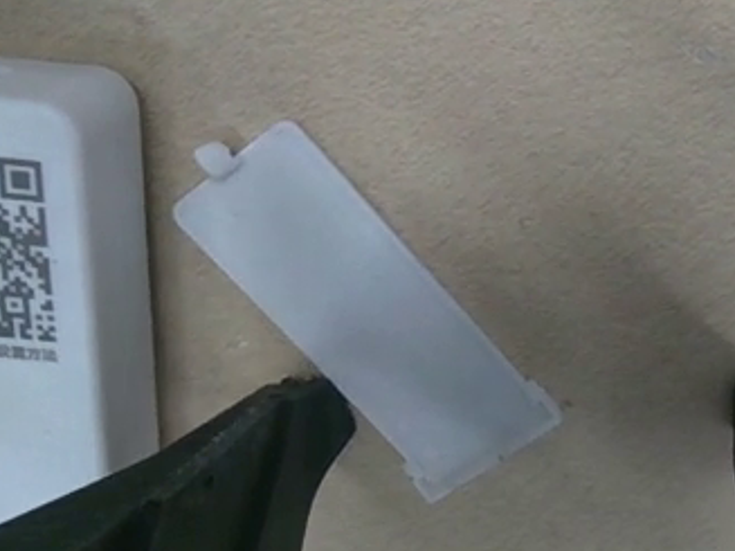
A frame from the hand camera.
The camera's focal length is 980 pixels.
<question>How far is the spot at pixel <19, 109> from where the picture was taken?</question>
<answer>Close to 124 mm.</answer>
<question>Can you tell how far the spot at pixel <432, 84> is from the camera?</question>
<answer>It's roughly 134 mm from the lens.</answer>
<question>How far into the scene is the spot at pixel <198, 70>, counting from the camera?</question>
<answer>Looks like 139 mm.</answer>
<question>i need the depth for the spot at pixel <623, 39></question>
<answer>Roughly 127 mm from the viewpoint.</answer>
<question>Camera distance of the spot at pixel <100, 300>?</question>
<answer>It's about 135 mm away.</answer>
